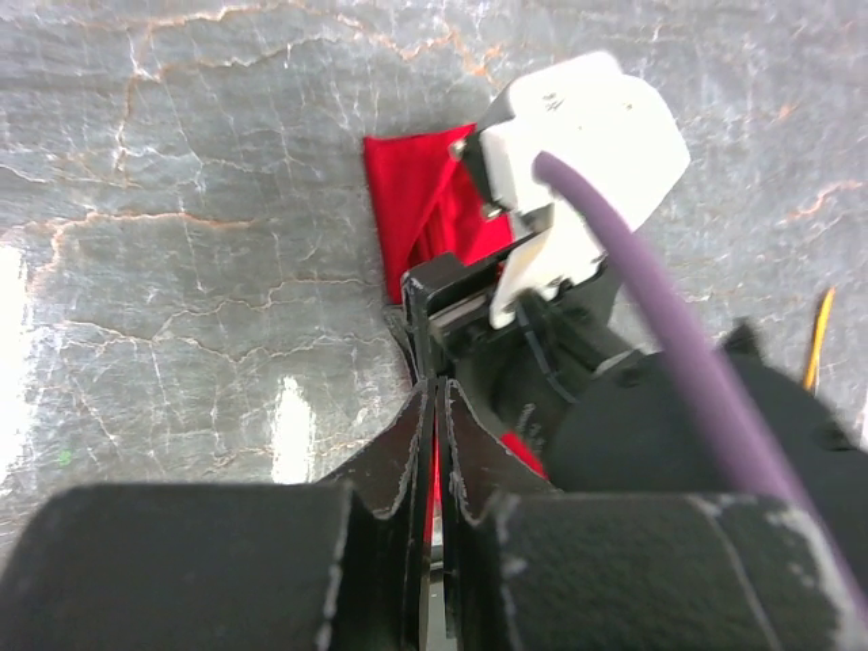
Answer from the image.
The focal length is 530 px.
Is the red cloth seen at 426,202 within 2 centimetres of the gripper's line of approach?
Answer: no
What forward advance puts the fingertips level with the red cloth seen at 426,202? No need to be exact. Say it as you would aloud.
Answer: sixteen centimetres
